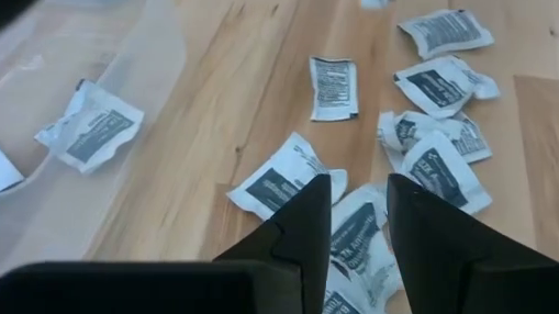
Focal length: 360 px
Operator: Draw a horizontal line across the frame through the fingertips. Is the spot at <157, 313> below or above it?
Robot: Below
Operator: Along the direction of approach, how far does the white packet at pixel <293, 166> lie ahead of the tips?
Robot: About 8.1 cm
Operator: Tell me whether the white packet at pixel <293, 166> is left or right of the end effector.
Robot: Left
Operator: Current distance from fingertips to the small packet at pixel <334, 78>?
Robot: About 13.5 cm
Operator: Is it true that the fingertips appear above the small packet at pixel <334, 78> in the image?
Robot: No
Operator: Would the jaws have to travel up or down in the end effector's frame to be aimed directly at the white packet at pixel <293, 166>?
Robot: Down
